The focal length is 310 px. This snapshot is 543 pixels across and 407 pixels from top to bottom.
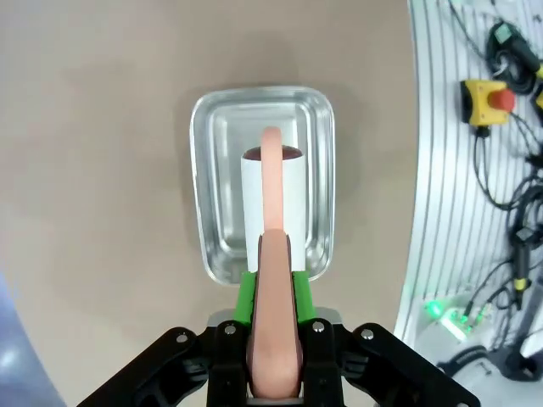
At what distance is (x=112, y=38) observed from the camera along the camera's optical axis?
273 mm

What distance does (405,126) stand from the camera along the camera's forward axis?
32.3 centimetres

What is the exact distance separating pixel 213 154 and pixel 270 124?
6.6 centimetres

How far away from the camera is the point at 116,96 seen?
29.2 centimetres

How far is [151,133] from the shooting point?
0.307 metres

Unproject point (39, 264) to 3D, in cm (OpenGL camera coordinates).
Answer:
(-32.1, -7.8, -33.7)

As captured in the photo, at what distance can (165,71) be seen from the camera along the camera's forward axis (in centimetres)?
29.0

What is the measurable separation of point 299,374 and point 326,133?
0.749 feet

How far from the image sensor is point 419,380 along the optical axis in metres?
0.075

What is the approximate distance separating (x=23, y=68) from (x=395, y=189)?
48.9 cm

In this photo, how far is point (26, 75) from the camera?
0.270 m

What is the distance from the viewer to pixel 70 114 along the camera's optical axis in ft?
0.955

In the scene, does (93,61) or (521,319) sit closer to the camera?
(93,61)

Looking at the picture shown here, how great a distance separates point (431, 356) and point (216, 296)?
47.8 cm

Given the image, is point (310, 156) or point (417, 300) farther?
point (417, 300)

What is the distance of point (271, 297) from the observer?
115 millimetres

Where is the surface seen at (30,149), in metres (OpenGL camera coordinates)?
(-0.300, 0.073, -0.296)

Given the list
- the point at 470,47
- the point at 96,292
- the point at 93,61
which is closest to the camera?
the point at 93,61

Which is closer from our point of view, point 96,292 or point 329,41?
point 329,41

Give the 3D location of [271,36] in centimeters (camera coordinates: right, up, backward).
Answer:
(0.1, 17.9, -28.8)

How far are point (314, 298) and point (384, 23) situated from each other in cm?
34.2

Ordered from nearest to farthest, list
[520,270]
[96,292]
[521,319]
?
[96,292] < [520,270] < [521,319]

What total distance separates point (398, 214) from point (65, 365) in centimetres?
56.5
